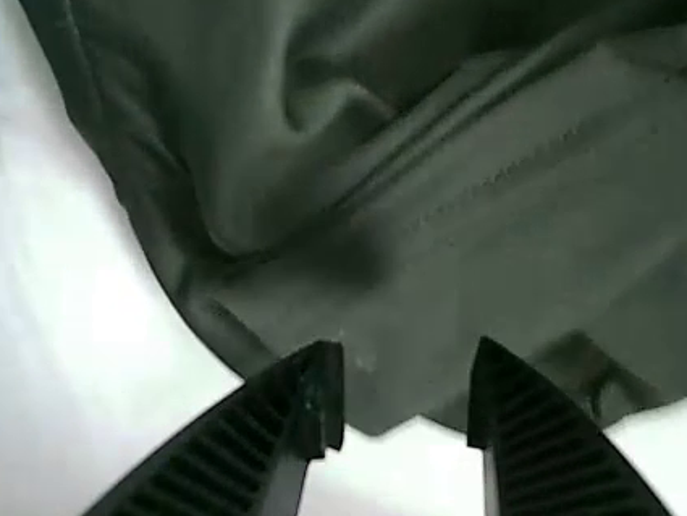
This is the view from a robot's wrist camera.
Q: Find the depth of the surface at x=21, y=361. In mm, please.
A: Close to 191mm.
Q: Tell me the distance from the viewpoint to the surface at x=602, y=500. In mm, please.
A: I'd estimate 88mm.
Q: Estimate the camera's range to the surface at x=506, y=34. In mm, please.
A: Depth: 145mm.
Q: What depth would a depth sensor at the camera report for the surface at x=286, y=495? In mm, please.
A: 109mm from the camera.
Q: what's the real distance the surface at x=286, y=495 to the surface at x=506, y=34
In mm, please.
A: They're about 97mm apart.
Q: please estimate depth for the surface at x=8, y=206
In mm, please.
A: Close to 172mm.
